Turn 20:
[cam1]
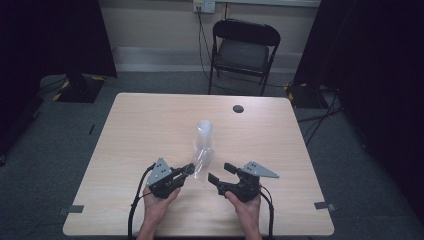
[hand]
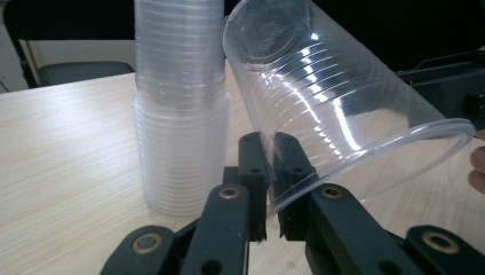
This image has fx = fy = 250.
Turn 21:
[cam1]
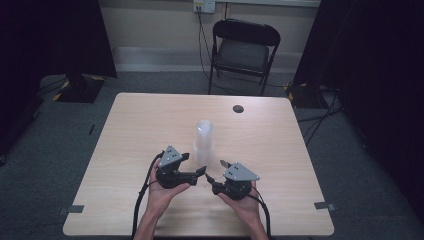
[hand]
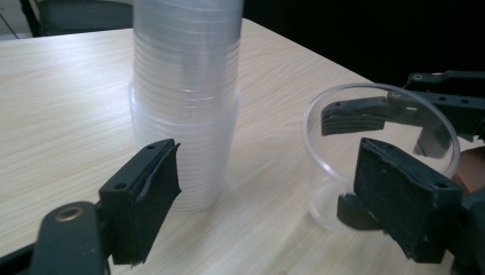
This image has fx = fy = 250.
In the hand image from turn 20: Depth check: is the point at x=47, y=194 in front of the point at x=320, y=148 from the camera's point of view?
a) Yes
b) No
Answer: b
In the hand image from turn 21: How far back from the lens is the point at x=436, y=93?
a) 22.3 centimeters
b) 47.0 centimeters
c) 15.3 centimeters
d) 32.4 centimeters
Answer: c
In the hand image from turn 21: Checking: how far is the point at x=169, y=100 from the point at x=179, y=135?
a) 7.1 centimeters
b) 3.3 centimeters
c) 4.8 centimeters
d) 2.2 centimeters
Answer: d
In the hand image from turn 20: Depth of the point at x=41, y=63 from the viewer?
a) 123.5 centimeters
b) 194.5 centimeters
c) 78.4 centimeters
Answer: a
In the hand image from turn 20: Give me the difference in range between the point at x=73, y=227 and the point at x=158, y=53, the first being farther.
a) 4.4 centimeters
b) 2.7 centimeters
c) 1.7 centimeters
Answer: a
